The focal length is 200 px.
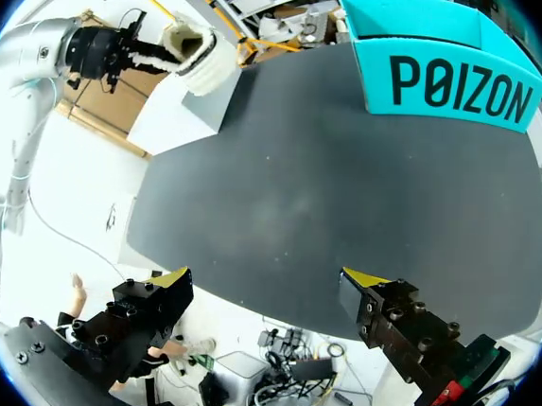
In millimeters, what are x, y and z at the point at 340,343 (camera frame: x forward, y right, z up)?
(715, 321, -644)

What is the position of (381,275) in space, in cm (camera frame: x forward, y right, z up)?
(22.9, 15.1, -9.9)

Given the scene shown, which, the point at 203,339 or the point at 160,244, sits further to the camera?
the point at 203,339

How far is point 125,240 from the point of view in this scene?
3.270 ft

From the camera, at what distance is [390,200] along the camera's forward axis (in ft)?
0.837

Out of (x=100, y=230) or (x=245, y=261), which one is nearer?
(x=245, y=261)

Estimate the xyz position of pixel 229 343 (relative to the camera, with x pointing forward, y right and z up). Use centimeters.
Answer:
(105.5, -26.7, -91.7)

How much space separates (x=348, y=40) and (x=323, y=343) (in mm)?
2104

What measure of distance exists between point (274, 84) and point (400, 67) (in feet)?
1.141

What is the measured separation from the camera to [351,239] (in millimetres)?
267

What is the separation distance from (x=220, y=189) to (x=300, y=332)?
79.2cm

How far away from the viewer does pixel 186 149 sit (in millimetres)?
560

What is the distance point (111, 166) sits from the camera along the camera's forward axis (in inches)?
44.23

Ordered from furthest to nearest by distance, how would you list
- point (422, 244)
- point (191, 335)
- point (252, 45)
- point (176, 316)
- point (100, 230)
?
point (252, 45) → point (191, 335) → point (100, 230) → point (422, 244) → point (176, 316)

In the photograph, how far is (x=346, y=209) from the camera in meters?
0.284

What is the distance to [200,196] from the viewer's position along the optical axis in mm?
451

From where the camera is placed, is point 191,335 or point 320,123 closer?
point 320,123

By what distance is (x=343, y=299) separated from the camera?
0.105m

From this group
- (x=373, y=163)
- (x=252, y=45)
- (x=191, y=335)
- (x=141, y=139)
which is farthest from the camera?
(x=252, y=45)

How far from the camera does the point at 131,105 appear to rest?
42.17 inches

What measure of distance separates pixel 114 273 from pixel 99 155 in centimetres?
93.4

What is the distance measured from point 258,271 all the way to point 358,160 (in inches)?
9.62

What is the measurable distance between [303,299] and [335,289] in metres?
0.051
